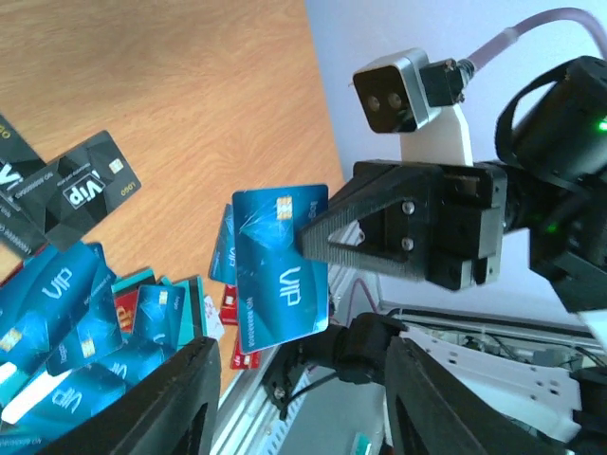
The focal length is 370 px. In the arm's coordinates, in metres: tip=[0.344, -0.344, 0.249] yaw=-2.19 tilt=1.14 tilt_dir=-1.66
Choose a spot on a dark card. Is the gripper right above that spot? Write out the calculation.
Dark card: at (20, 161)
Spot straight below the gripper: left of the image
Error right in the image ≈ 0.033 m
Error up in the image ≈ 0.075 m
Image right, in the arm's axes = (cos(yaw), sin(yaw)) = (cos(-2.19), sin(-2.19)) = (-0.580, -0.814)
Image up, in the arm's axes = (-sin(yaw), cos(yaw)) = (0.814, -0.580)
Move = error right × image right + error up × image up = 0.033 × (-0.580, -0.814) + 0.075 × (0.814, -0.580) = (0.042, -0.070) m
Goal = tip + move = (0.344, -0.344) + (0.042, -0.070) = (0.386, -0.414) m
Length of the move = √(0.042² + (-0.070)²) = 0.082 m
Lined up (within 0.02 m)? 0.082 ≥ 0.02, so no
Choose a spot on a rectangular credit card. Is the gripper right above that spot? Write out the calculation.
Rectangular credit card: at (283, 286)
Spot straight below the gripper: left of the image
Error right in the image ≈ 0.080 m
Error up in the image ≈ 0.004 m
Image right, in the arm's axes = (cos(yaw), sin(yaw)) = (cos(-2.19), sin(-2.19)) = (-0.580, -0.814)
Image up, in the arm's axes = (-sin(yaw), cos(yaw)) = (0.814, -0.580)
Move = error right × image right + error up × image up = 0.080 × (-0.580, -0.814) + 0.004 × (0.814, -0.580) = (-0.043, -0.067) m
Goal = tip + move = (0.344, -0.344) + (-0.043, -0.067) = (0.301, -0.411) m
Length of the move = √((-0.043)² + (-0.067)²) = 0.080 m
Lined up (within 0.02 m)? 0.080 ≥ 0.02, so no
